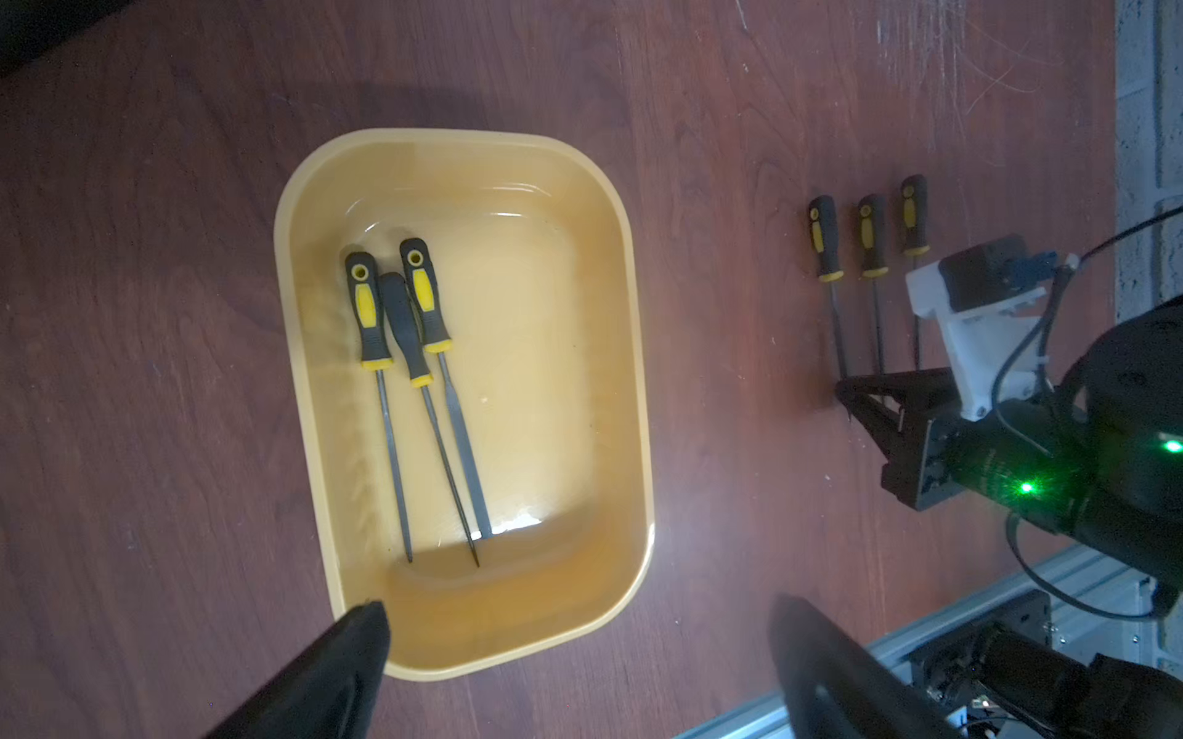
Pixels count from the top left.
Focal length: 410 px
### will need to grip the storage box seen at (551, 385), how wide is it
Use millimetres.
Just about 166 millimetres.

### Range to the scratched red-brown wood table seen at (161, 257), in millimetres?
The scratched red-brown wood table seen at (161, 257) sits about 217 millimetres away.

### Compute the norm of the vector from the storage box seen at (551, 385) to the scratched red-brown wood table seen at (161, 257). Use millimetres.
Around 220 millimetres.

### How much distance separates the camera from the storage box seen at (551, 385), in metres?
Around 0.281 metres.

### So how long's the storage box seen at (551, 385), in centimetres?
Roughly 25.3 centimetres at its longest.

